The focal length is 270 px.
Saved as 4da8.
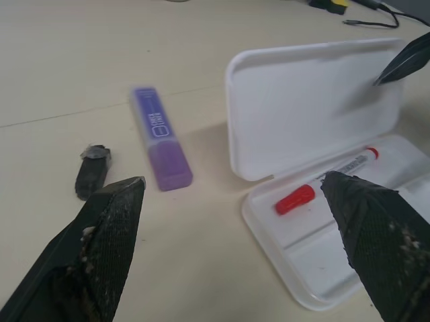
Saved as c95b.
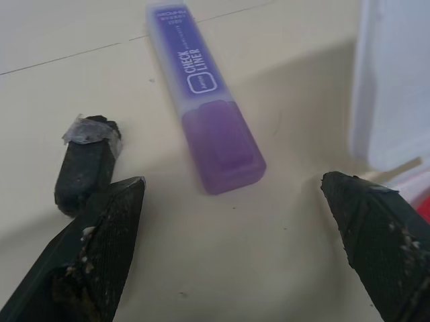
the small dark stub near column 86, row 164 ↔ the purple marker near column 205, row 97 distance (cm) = 6
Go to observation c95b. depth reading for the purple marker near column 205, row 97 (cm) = 12
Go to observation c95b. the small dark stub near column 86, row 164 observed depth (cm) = 10
